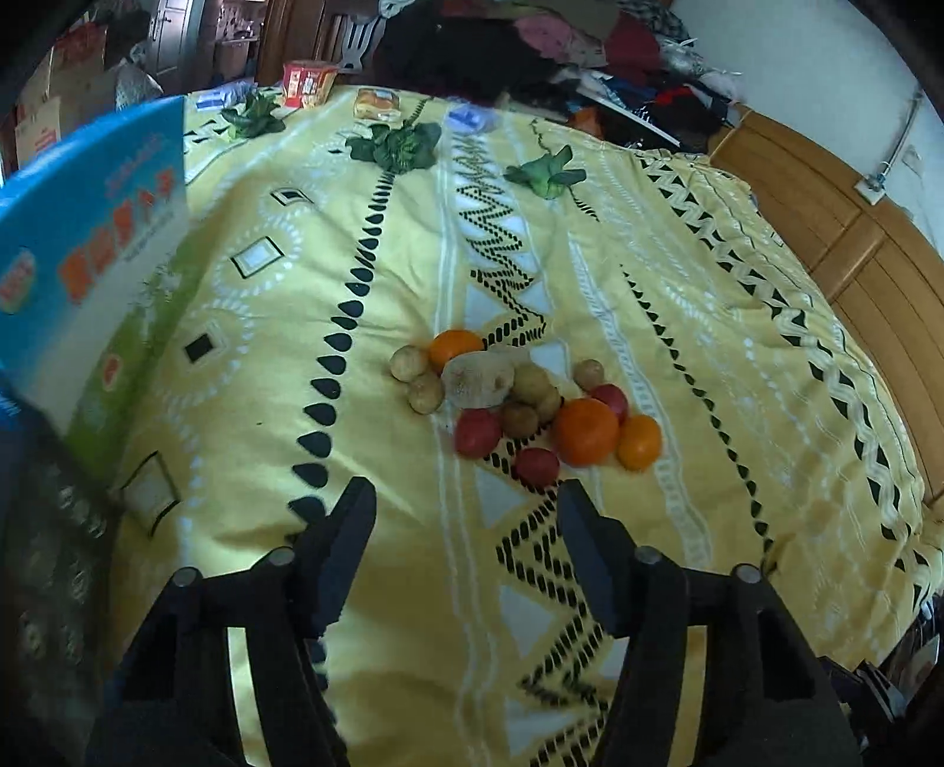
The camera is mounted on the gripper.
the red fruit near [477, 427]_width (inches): 1
